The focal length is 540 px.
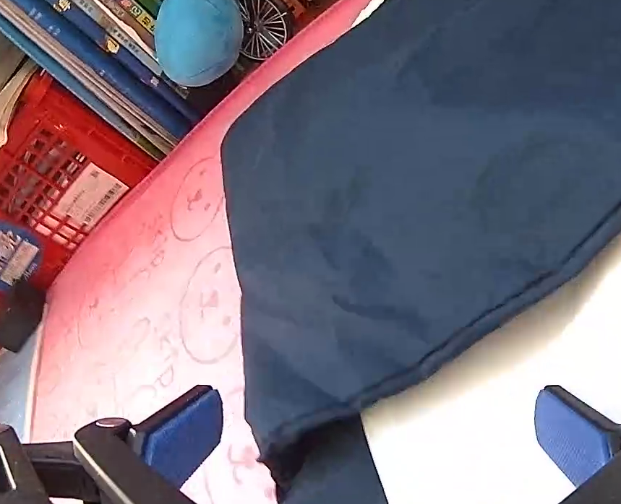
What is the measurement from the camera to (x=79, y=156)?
0.42 meters

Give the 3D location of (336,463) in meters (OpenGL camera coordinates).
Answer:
(0.008, -0.074, -0.178)

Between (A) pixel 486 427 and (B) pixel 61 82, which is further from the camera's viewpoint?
(B) pixel 61 82

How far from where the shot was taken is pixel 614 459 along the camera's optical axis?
0.07 metres

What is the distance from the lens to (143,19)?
1.256ft

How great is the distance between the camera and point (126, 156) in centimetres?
44.1

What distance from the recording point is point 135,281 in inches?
13.68

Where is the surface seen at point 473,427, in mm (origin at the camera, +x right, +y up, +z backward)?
(48, -53, -151)

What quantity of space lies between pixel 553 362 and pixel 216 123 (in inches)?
12.13

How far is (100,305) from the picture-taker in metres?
0.37

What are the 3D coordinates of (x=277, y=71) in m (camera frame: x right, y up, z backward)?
(-0.026, 0.127, -0.366)

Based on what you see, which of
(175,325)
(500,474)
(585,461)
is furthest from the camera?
(175,325)

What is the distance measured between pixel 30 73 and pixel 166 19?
130mm

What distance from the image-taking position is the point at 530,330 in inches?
6.08

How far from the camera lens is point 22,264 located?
48.1 centimetres

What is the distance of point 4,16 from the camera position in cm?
33.6

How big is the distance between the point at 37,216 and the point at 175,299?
0.778 feet

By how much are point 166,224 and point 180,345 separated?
0.359ft

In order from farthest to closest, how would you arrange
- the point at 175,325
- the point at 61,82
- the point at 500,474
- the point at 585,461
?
1. the point at 61,82
2. the point at 175,325
3. the point at 500,474
4. the point at 585,461

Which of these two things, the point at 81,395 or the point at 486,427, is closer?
the point at 486,427

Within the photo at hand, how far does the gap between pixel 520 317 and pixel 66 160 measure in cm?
39.2

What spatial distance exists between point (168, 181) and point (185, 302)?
13.2 cm
